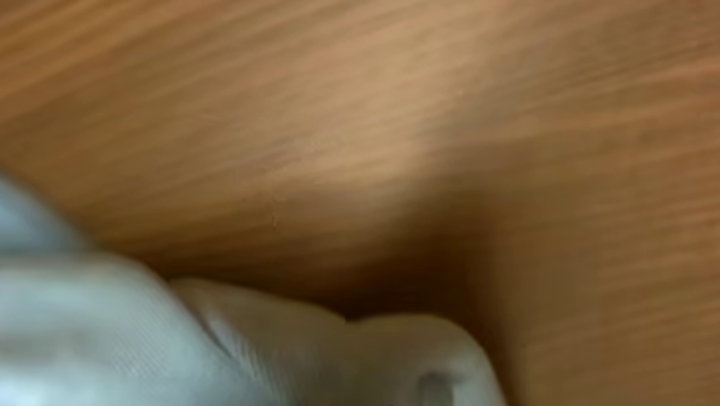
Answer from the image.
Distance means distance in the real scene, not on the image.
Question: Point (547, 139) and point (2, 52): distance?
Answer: 21.9 cm

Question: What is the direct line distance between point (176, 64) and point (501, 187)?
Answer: 13.3 cm

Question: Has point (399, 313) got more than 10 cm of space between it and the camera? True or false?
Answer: True

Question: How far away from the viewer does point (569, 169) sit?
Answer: 21.8 cm

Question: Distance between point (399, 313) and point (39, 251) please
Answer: 15.1 cm

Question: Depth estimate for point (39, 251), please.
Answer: 24.1 cm

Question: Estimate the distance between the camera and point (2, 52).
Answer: 23.7 cm

